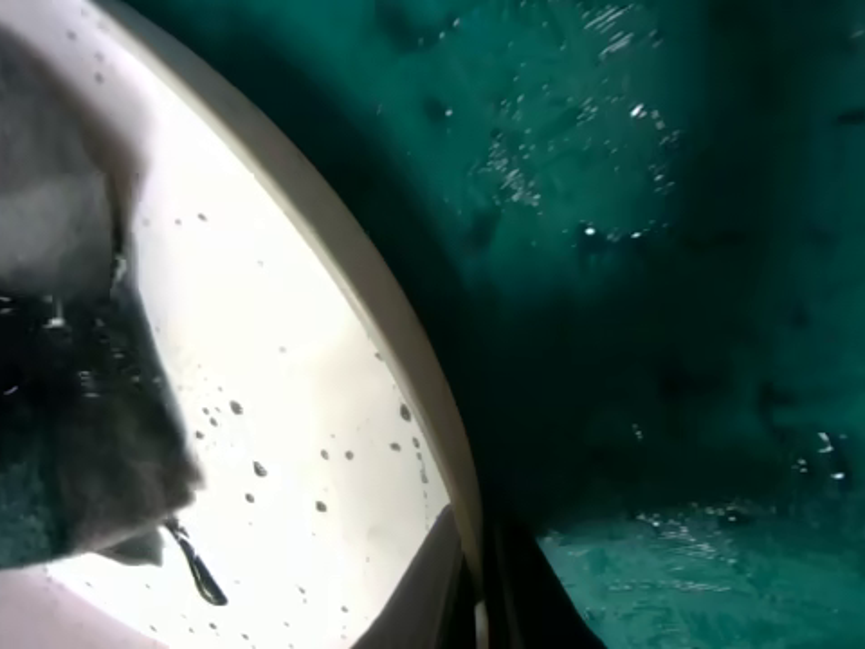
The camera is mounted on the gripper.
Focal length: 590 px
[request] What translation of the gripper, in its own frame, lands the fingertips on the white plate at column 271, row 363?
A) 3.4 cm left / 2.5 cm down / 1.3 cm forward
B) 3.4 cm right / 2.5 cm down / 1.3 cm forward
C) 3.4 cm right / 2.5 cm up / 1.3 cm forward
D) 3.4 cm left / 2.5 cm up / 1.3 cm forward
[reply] D) 3.4 cm left / 2.5 cm up / 1.3 cm forward
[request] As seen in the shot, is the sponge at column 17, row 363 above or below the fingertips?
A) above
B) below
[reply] A) above
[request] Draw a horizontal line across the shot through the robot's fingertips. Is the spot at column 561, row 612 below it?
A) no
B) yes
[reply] B) yes
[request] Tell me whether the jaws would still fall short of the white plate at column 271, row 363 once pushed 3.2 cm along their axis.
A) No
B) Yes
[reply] A) No
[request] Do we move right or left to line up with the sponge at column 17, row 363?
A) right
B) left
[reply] B) left
